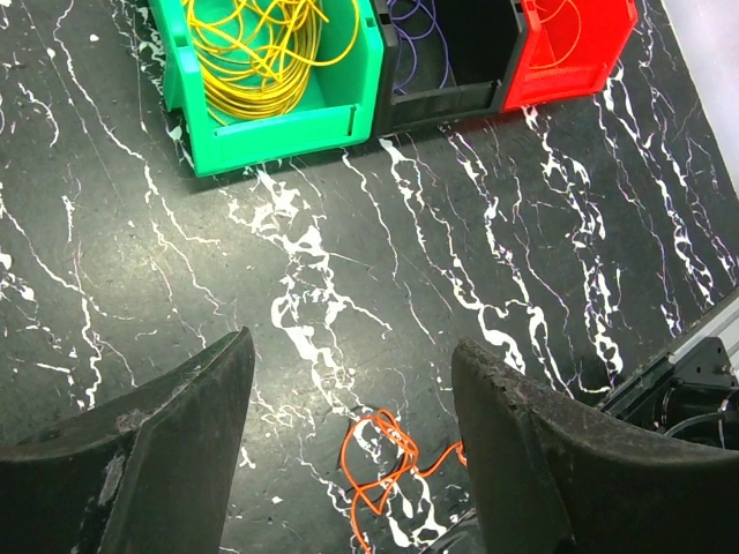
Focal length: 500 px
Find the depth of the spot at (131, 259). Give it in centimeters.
Maybe 30.1 centimeters.
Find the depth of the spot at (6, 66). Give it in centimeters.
Maybe 28.3 centimeters.
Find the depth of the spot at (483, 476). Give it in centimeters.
Maybe 11.3 centimeters.
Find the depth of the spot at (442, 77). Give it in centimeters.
Maybe 41.0 centimeters.
